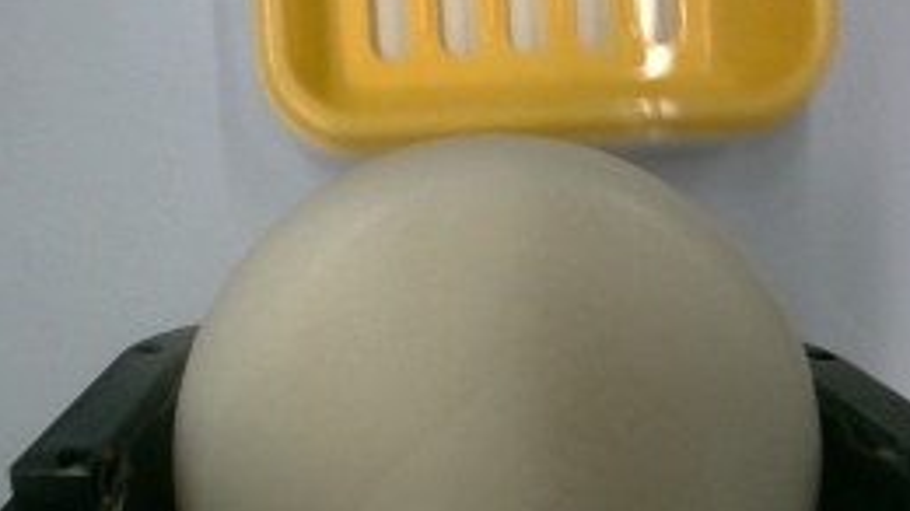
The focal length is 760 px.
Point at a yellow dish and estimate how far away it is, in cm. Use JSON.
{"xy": [558, 29], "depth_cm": 19.3}
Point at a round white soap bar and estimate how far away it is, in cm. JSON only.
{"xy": [495, 442], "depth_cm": 6.1}
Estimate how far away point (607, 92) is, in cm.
19.1
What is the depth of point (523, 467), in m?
0.061
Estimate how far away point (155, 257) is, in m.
0.203
